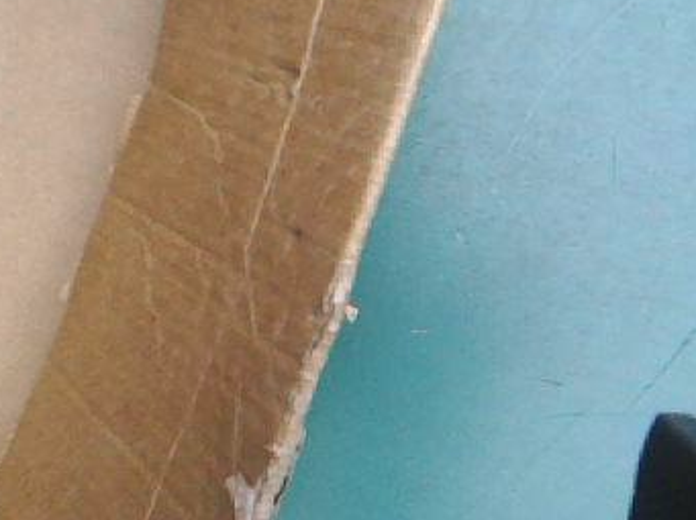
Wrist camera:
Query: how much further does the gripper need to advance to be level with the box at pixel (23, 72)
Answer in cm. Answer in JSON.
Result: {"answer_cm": 17.9}
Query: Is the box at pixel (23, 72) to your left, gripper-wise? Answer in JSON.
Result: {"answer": true}
